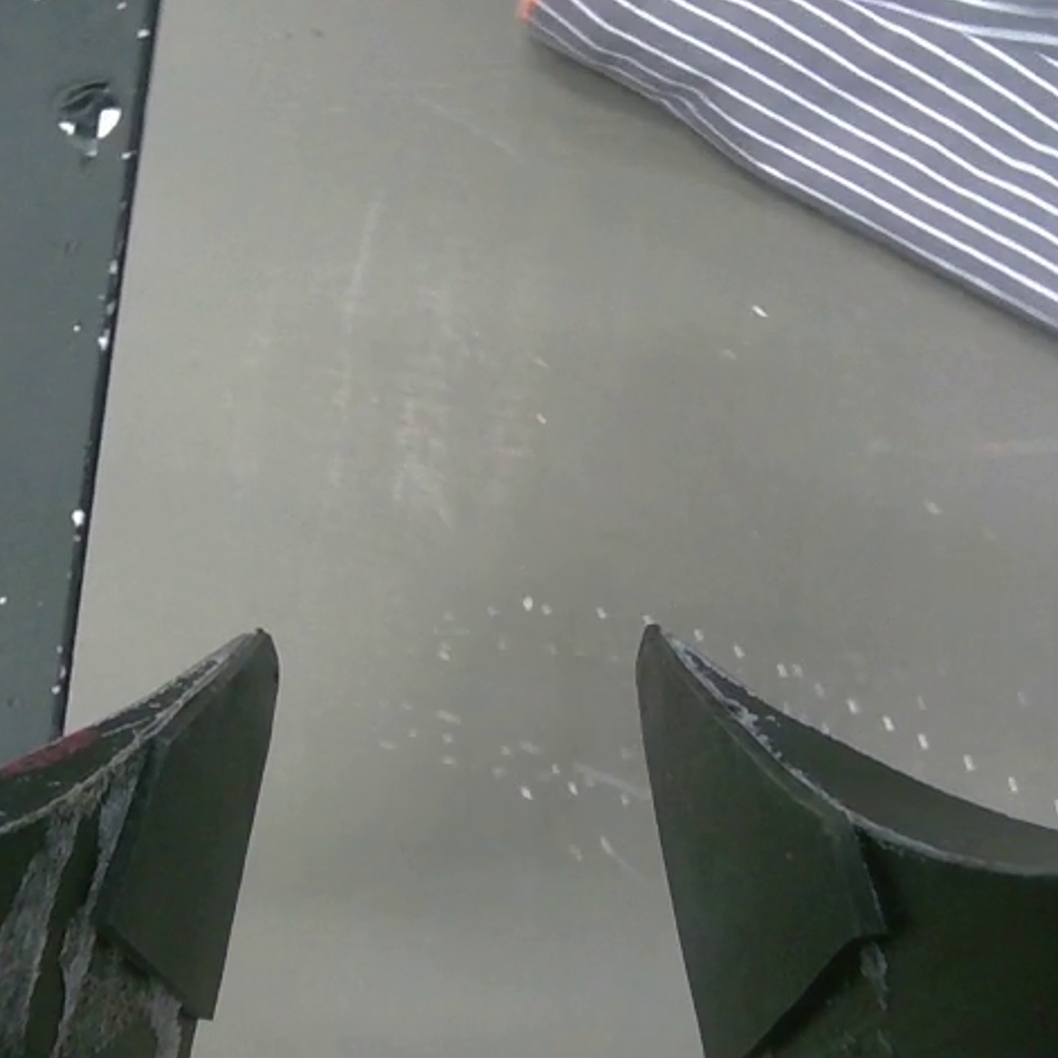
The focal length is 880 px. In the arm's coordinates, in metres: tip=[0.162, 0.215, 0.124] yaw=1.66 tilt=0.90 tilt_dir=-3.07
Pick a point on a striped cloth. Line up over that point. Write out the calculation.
Striped cloth: pixel (1005, 135)
Spot straight below the gripper: (453, 614)
Error right in the image ≈ 0.166 m
Error up in the image ≈ 0.145 m
Image right, in the arm's axes = (cos(yaw), sin(yaw)) = (cos(1.66), sin(1.66)) = (-0.089, 0.996)
Image up, in the arm's axes = (-sin(yaw), cos(yaw)) = (-0.996, -0.089)
Move = error right × image right + error up × image up = 0.166 × (-0.089, 0.996) + 0.145 × (-0.996, -0.089) = (-0.159, 0.152) m
Target = tip + move = (0.162, 0.215) + (-0.159, 0.152) = (0.003, 0.367) m
Distance to move = √((-0.159)² + 0.152²) = 0.220 m
Lined up before the move (within 0.02 m)? 0.220 ≥ 0.02, so no
